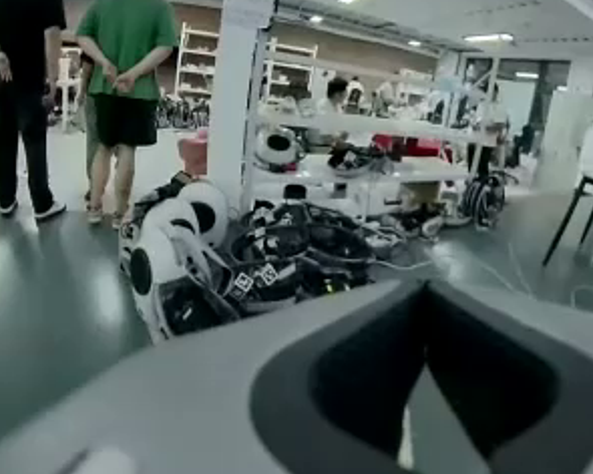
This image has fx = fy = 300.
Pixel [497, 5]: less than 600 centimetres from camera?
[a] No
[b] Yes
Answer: [b]
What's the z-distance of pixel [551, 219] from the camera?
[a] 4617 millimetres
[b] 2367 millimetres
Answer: [b]
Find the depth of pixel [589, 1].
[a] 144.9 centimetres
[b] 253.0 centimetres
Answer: [a]
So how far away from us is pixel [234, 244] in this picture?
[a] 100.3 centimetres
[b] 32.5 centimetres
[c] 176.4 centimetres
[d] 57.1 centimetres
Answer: [c]
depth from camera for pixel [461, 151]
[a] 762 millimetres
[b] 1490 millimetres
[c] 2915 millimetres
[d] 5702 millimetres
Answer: [c]
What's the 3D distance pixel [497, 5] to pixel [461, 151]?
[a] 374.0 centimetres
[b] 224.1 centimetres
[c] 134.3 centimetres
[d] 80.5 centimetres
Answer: [b]
